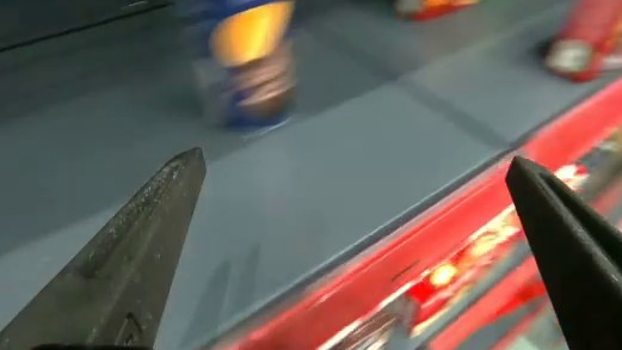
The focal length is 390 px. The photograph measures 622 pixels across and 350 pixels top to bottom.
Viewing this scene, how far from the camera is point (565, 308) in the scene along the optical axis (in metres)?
0.091

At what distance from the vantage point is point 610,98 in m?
0.339

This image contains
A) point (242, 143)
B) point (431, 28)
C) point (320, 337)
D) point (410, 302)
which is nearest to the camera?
point (320, 337)

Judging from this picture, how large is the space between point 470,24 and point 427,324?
0.404m

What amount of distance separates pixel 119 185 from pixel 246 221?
97mm

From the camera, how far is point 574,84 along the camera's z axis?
33.5 centimetres

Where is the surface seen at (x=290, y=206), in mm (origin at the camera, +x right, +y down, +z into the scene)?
(-13, 20, 249)

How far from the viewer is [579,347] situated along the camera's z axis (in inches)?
3.34

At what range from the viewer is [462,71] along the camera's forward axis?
13.91 inches

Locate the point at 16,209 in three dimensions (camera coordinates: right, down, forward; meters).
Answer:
(-0.194, 0.023, 0.260)

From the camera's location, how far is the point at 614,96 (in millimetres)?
340

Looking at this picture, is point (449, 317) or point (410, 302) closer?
point (410, 302)

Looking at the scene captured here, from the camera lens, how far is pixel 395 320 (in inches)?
19.51

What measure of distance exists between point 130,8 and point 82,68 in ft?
0.387

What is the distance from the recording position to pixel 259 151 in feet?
0.936

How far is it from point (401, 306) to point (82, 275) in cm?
46.5

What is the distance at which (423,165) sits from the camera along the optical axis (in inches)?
10.60

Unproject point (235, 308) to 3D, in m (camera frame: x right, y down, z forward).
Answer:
(-0.039, 0.070, 0.202)

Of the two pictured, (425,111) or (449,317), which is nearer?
(425,111)

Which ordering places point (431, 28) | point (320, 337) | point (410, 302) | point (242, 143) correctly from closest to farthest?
point (320, 337) < point (242, 143) < point (431, 28) < point (410, 302)

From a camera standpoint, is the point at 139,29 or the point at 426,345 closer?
the point at 139,29

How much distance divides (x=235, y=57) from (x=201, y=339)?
0.169 m

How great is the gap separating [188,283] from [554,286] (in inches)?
7.00
